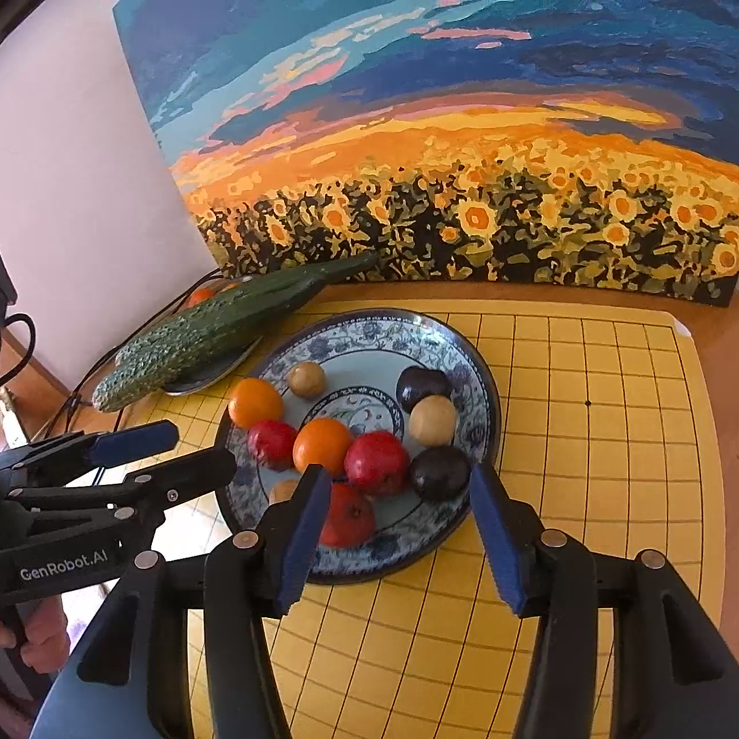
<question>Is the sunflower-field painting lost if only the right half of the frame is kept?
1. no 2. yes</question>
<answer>1</answer>
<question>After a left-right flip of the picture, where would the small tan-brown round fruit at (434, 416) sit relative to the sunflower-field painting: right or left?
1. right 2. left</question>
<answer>1</answer>
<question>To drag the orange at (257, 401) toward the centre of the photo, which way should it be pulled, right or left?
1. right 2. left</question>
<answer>1</answer>
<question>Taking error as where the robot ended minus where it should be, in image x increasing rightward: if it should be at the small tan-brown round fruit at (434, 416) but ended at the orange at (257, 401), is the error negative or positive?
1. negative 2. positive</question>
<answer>1</answer>
